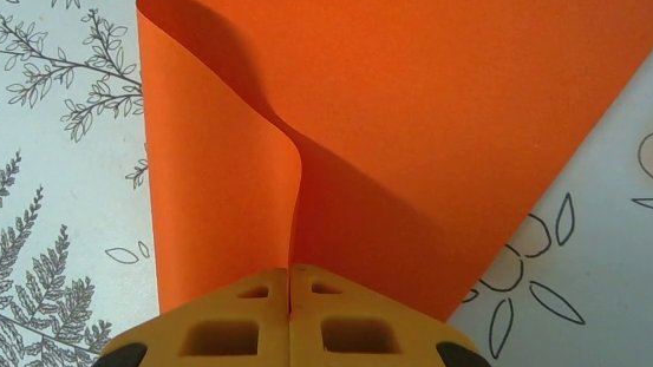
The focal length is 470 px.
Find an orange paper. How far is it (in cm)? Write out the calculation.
Location: (392, 51)
Opposite edges: (144, 79), (628, 79)
Span in the image = 628 − 144 = 484 px
Real span ≈ 10.2 cm
Distance from the camera = focal length × real span / span in the image = 470 × 10.2 / 484 = 9.9 cm
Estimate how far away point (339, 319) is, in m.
0.072
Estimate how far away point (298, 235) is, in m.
0.097
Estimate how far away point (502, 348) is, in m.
0.086
